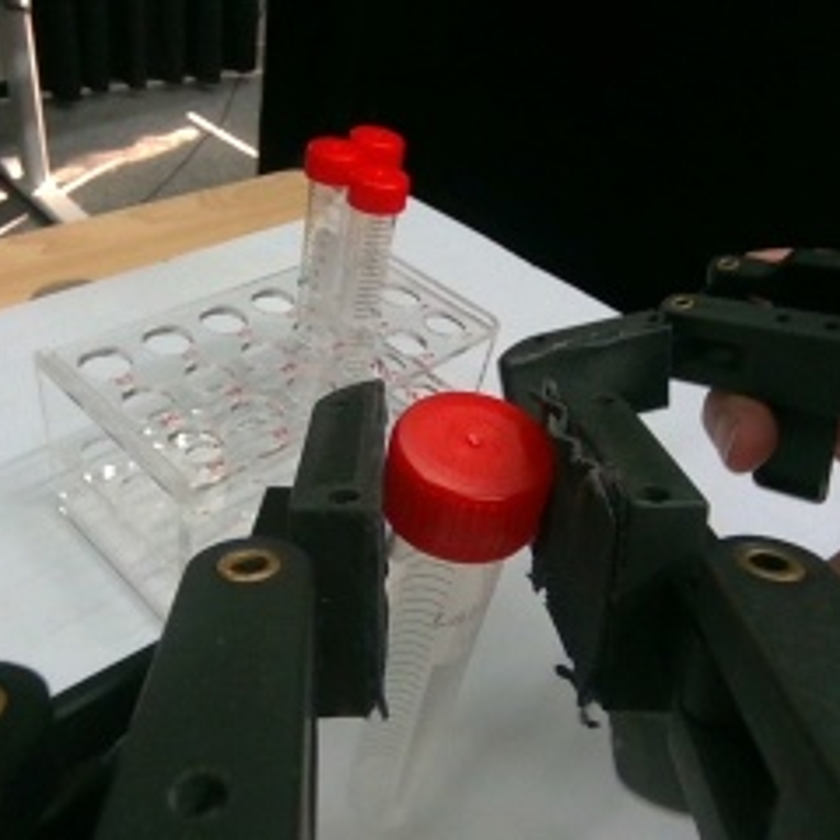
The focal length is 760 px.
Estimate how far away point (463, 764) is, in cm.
24.2
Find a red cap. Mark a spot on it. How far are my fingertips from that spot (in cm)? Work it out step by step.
Where the fingertips would meet: at (456, 472), depth ≈ 11.4 cm
Red cap: at (470, 456), depth ≈ 8.3 cm
Ahead = object depth − fingertip depth = 8.3 − 11.4 = -3.1 cm
Right of the fingertips ≈ -0.1 cm
Down from the fingertips ≈ -0.4 cm
Total distance = √(ahead² + right² + down²) = √((-3.1)² + (-0.1)² + (-0.4)²) = 3.1 cm
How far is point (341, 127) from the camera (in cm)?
145.4
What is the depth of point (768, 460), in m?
0.184
